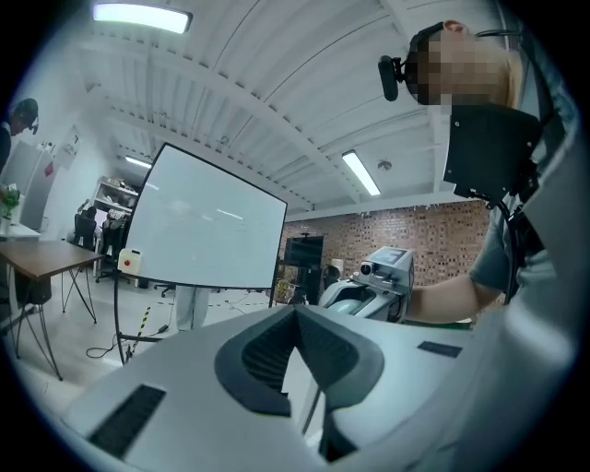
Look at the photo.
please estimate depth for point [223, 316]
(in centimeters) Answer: roughly 242.2 cm
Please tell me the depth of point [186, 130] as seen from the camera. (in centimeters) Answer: roughly 231.8 cm
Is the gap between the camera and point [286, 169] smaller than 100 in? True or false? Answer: false
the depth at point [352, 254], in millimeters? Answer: roughly 3955 mm
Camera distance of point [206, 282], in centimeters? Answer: roughly 110.2 cm
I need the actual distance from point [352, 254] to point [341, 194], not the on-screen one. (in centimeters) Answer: roughly 204.4 cm
